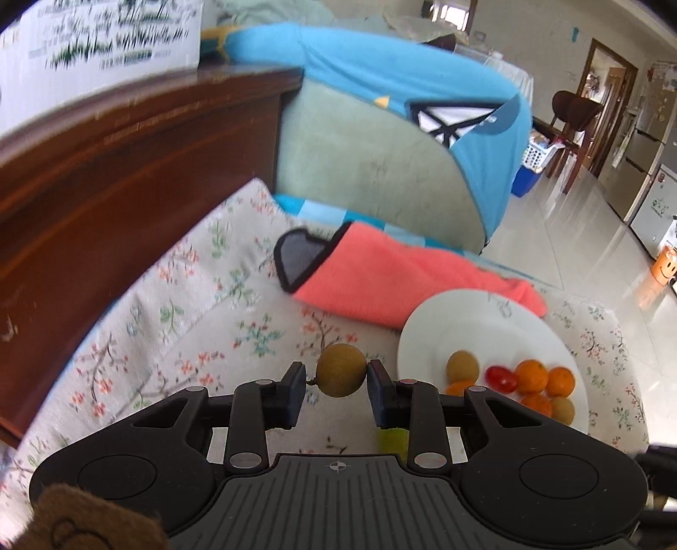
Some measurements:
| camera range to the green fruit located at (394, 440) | 183 millimeters |
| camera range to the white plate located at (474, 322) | 285 millimeters |
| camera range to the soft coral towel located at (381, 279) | 284 millimeters |
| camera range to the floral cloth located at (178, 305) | 242 millimeters |
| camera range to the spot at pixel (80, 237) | 160 millimeters |
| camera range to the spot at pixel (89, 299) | 183 millimeters |
